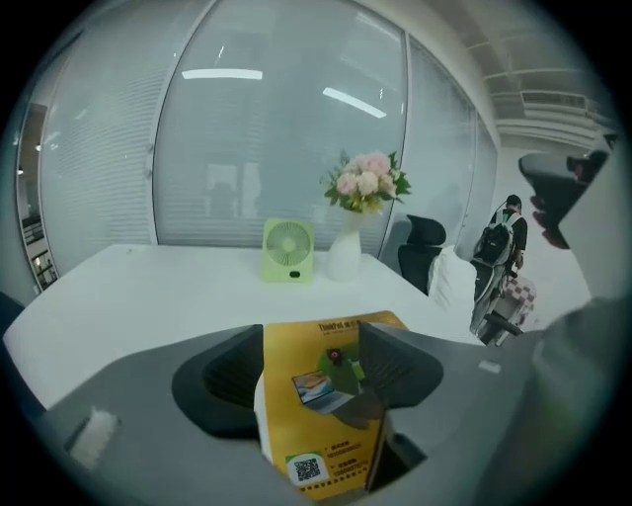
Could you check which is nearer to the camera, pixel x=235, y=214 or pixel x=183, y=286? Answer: Pixel x=183, y=286
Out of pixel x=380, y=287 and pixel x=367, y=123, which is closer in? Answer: Pixel x=380, y=287
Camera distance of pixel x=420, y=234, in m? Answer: 0.693 m
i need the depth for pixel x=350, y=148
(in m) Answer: 0.536 m
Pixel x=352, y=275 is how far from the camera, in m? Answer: 0.410 m
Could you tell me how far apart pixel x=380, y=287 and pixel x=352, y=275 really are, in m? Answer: 0.100 m
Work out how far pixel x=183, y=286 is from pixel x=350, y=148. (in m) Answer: 0.723 m
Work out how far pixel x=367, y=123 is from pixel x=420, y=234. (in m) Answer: 0.599 m
